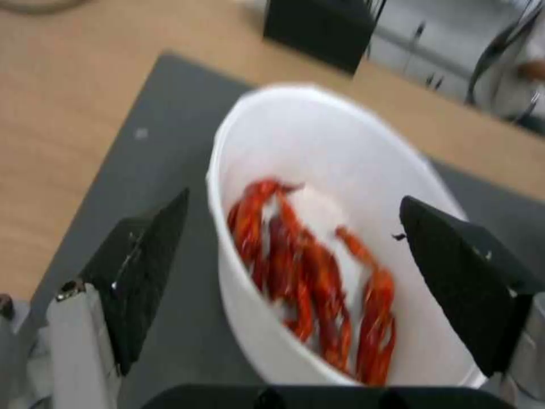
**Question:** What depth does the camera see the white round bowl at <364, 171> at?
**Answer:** around 0.313 m

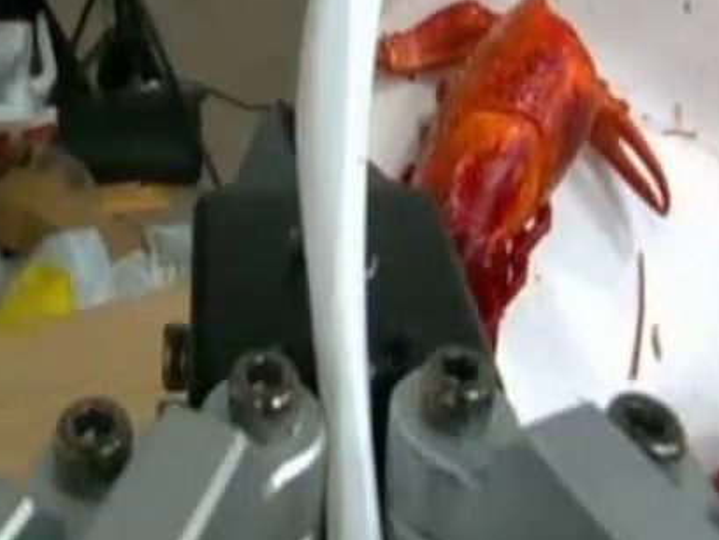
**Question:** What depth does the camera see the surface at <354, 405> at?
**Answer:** around 0.109 m

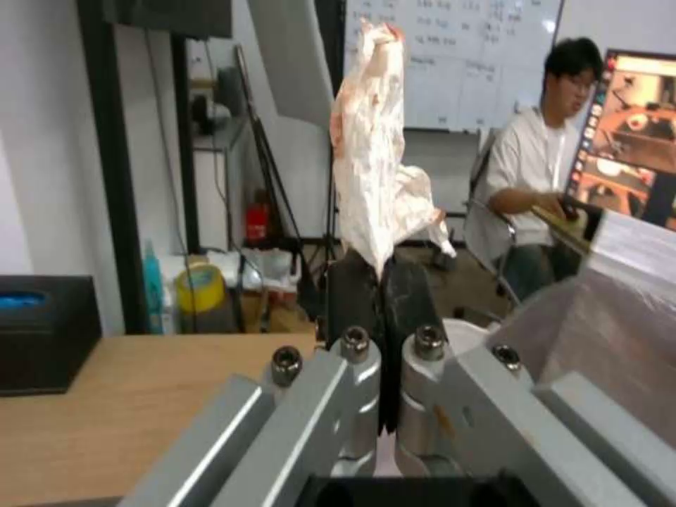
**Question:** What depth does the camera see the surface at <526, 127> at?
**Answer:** around 1.717 m

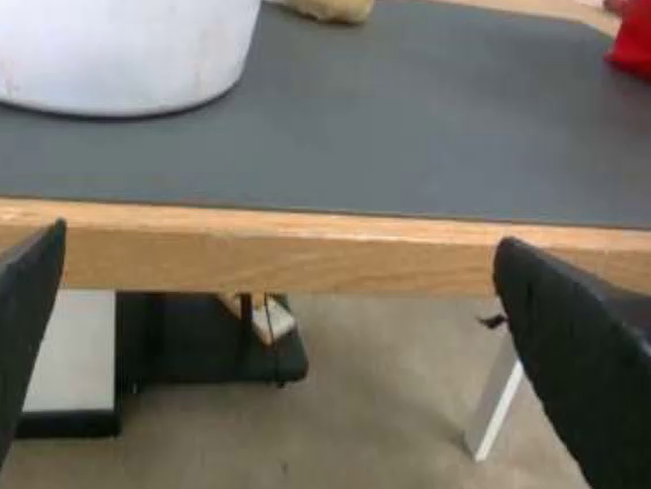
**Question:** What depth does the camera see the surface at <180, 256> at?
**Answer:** around 0.232 m

